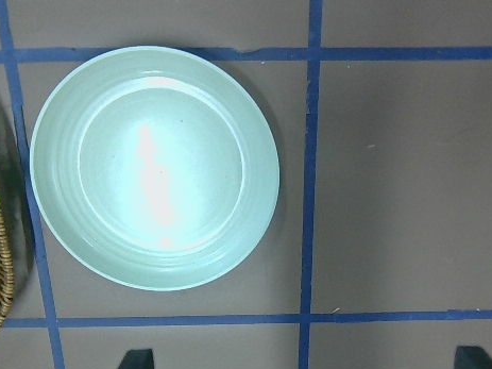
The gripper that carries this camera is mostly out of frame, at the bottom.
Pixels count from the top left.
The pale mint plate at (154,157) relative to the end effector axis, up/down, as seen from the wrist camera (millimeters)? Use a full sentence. Aligning the fingers with the pale mint plate at (154,157), as seen in the wrist camera, takes a vertical move of 50 mm up.
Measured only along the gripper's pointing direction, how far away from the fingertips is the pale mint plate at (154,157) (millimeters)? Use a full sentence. The forward offset of the pale mint plate at (154,157) from the gripper's fingertips along the tool axis is 265 mm.
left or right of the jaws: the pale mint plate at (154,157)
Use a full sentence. Horizontally, the pale mint plate at (154,157) is offset from the gripper to the left.
